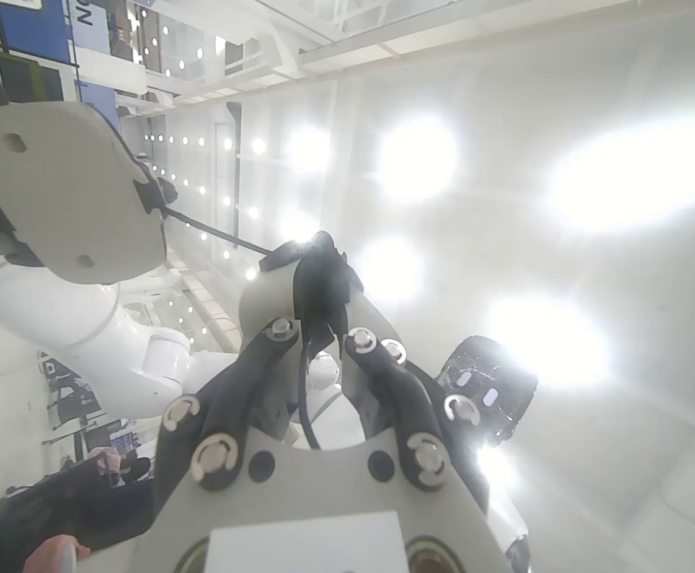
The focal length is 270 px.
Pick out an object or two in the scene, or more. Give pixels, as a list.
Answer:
- black zip tie (213, 231)

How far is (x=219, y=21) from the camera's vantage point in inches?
167.78

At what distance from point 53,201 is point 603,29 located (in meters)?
4.756

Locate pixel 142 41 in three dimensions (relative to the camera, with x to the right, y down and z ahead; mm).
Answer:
(-4193, -5011, 5023)

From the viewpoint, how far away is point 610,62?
2.901 meters

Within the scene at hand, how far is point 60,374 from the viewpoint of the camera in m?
3.856

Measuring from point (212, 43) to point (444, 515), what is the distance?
7691 mm

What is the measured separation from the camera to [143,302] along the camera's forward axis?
5.905 metres

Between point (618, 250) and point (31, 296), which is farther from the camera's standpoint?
point (618, 250)

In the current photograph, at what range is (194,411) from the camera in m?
0.073

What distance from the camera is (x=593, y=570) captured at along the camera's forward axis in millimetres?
3528

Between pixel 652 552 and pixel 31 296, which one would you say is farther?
pixel 652 552

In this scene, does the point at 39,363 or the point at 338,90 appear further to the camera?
the point at 338,90

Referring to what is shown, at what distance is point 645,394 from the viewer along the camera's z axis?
314.2cm

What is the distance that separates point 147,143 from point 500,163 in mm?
7981

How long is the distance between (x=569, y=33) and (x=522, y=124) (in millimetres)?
957

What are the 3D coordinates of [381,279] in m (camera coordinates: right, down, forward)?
(0.548, -0.149, 4.712)

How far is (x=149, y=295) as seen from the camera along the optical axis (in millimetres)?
6033
